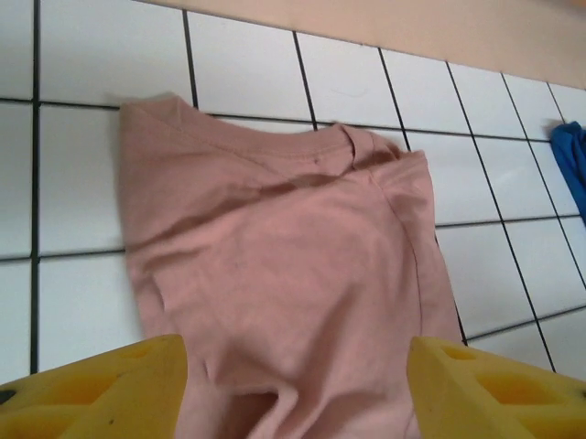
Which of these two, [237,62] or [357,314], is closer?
[357,314]

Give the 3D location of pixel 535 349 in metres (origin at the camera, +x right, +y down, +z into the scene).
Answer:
(0.225, 0.118, 0.331)

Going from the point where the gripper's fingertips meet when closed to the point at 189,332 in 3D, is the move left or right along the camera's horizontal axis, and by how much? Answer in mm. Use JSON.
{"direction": "left", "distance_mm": 63}

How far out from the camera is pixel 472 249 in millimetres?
339

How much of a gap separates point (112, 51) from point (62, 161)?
9.2 cm

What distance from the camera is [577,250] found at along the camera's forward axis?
0.407m

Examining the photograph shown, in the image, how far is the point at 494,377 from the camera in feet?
0.230

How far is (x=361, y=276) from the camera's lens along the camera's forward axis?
0.918 ft

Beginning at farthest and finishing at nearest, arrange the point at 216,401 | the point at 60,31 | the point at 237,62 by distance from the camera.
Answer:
1. the point at 237,62
2. the point at 60,31
3. the point at 216,401

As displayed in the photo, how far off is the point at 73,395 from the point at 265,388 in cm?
17.2

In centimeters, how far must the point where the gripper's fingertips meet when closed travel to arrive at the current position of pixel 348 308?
18.0

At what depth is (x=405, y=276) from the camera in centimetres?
29.7

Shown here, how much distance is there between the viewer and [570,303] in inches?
14.69

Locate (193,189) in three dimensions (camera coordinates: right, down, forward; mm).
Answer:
(-67, -22, 247)

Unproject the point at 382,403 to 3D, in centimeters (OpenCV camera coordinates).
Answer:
(6.4, 12.8, 25.3)

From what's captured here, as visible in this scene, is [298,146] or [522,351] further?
[522,351]

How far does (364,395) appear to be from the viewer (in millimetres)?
250

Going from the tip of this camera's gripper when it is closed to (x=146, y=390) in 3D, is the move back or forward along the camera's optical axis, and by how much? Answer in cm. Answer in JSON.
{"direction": "back", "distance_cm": 2.3}

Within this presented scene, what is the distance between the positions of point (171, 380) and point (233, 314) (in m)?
0.151

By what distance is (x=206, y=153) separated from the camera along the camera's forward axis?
25.9 cm

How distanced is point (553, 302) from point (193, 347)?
35.5 cm

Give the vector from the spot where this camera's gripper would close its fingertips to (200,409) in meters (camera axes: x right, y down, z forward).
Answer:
(-0.054, 0.074, 0.114)

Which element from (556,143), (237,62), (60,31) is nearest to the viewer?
(60,31)

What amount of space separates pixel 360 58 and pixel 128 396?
0.367 m

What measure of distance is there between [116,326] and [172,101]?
15.7 cm

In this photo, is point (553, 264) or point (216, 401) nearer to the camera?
point (216, 401)

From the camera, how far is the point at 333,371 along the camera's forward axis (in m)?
0.247
